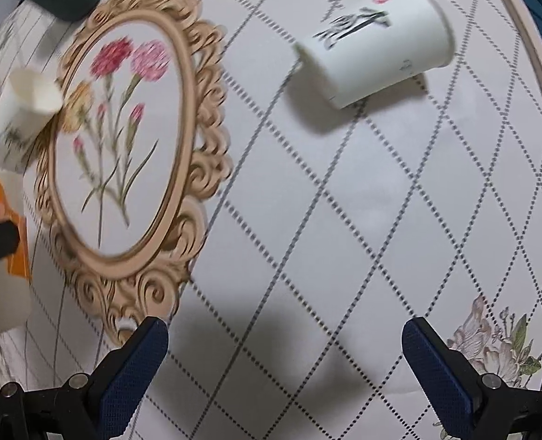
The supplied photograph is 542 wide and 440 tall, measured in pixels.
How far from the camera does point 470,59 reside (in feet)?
0.575

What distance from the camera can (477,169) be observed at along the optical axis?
17.7cm

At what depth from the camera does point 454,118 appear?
17.9cm

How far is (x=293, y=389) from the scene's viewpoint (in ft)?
0.633

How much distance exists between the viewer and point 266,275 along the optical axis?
19.5 cm

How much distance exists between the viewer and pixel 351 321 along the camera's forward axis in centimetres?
18.9

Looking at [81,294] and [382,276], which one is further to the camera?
[81,294]

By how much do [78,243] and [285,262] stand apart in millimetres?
184

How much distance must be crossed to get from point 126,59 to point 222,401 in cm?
31.0

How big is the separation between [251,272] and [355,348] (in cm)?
9.5

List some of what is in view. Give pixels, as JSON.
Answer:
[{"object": "small white cup", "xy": [26, 108]}]

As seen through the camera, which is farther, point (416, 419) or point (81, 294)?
point (81, 294)

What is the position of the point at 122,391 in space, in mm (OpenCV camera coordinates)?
(-46, 51, 67)

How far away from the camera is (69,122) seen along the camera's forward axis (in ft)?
0.706

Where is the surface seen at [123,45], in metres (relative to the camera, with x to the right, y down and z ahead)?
(-0.141, -0.167, 0.209)

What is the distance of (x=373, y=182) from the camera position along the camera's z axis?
187mm

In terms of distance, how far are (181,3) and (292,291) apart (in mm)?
274
